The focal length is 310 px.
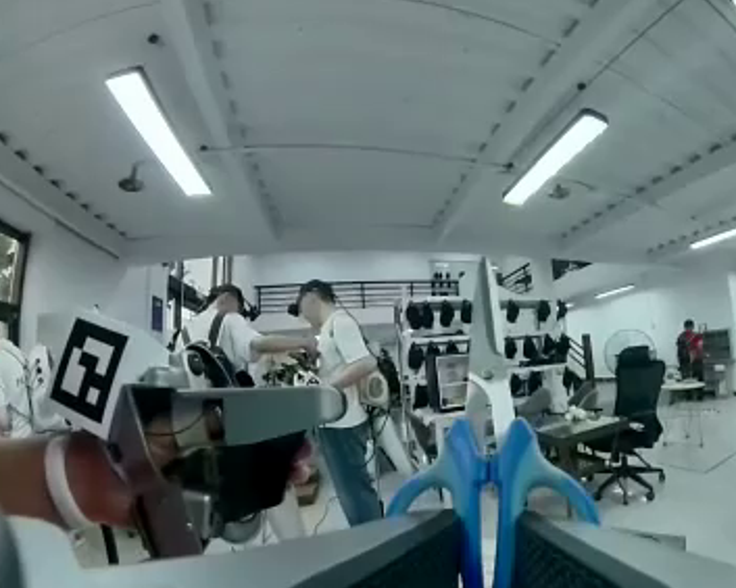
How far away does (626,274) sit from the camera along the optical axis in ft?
12.14

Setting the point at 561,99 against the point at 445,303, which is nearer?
the point at 561,99

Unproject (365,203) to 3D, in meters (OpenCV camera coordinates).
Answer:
(-0.045, -0.933, 3.373)

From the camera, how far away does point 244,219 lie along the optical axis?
343.8 centimetres

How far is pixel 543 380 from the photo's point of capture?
297.8cm

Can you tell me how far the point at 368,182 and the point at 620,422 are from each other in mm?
2864

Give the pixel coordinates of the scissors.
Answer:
(511, 461)

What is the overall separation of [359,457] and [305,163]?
7.516 feet

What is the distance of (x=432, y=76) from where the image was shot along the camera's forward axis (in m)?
1.79

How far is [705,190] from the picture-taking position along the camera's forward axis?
2.07 metres

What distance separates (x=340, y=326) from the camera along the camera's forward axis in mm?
1737

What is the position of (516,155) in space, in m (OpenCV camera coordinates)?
(1.145, -1.224, 2.395)

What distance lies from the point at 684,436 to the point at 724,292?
2625 millimetres

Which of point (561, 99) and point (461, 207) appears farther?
point (461, 207)

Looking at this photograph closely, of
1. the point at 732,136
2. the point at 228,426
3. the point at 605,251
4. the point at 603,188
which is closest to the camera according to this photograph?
the point at 228,426

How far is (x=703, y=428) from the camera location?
1873 mm

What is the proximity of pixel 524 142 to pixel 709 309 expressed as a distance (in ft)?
12.97

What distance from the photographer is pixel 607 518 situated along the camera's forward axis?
46.34 inches
